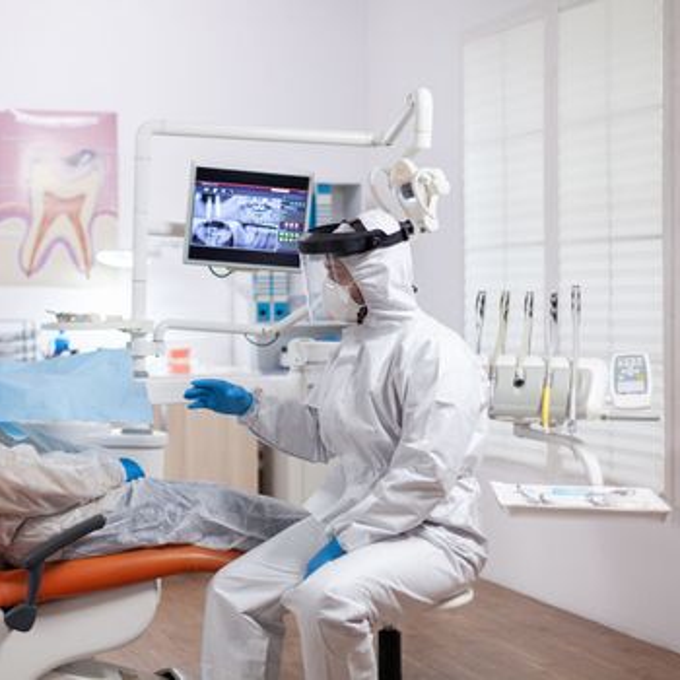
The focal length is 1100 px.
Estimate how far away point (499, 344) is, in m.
2.984
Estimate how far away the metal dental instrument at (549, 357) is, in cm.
290.2
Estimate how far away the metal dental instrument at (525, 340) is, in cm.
292.2
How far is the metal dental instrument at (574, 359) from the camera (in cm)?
289.8
